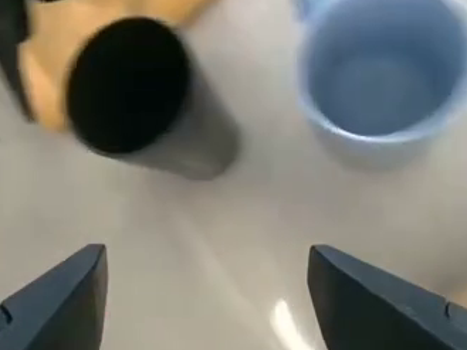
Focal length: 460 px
### Is it wrong to say the blue mug isn't to the right of the black cup?
yes

### Pushing the black cup from its right side in the image, would it travel toward the edge or the middle of the photo?
the edge

### Would shifting the gripper to the left, as the camera sees it, shrink its sideways misalignment with the blue mug?
no

